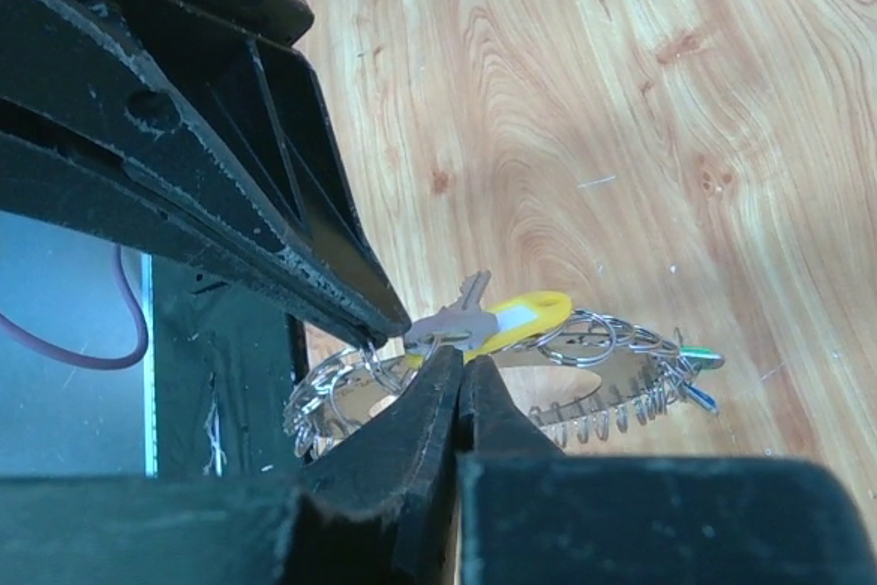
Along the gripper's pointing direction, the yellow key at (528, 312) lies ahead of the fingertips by 2.5 centimeters.
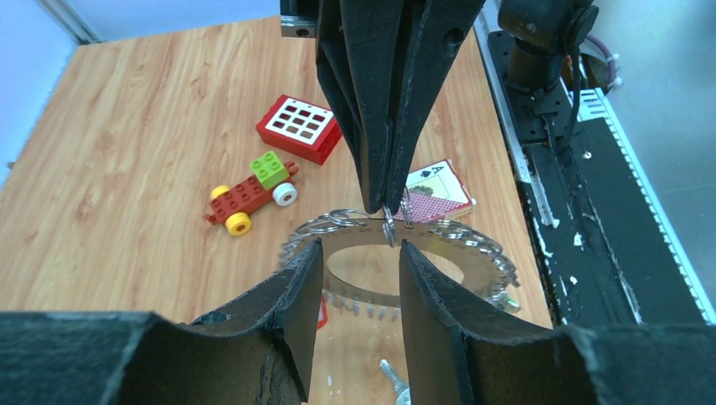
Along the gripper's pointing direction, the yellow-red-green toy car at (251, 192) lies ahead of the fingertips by 19.7 centimeters.
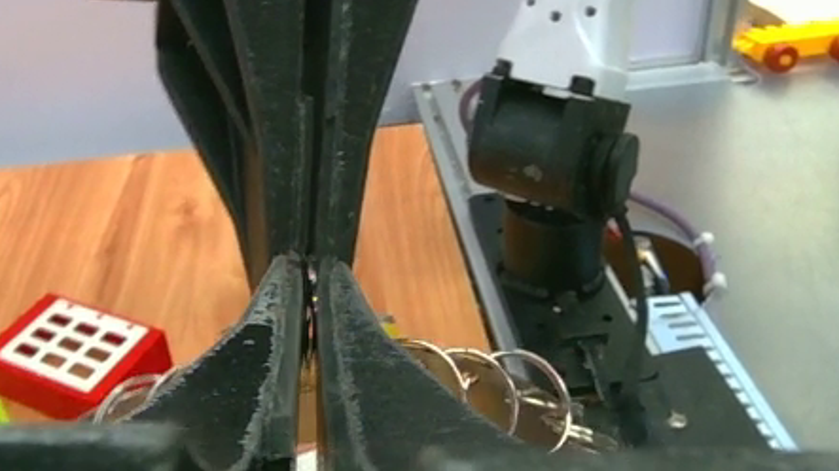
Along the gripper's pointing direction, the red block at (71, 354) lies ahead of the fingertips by 14.0 centimeters.
